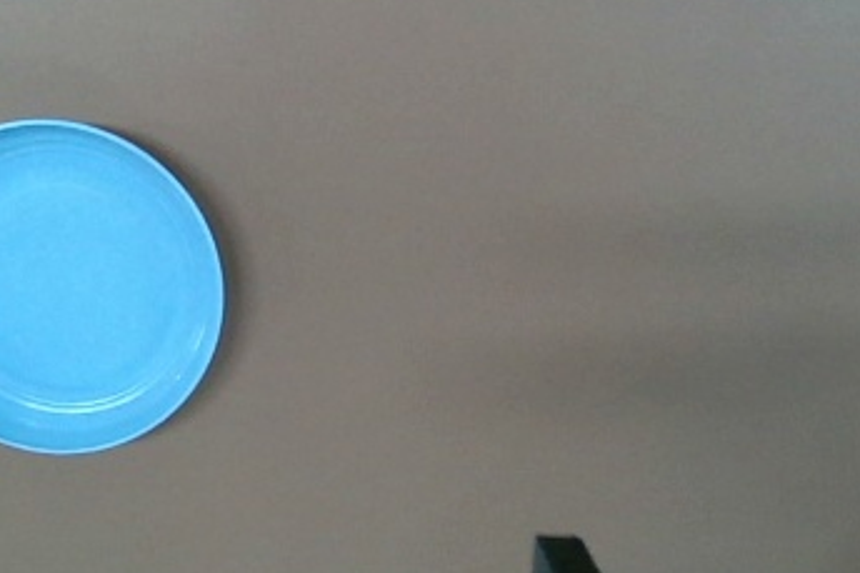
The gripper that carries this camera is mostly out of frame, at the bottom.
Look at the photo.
[request] How far would the fingers have to move in a straight line to touch the blue plate located at (53, 286)?
Options: 618 mm | 438 mm | 311 mm
[reply] 438 mm
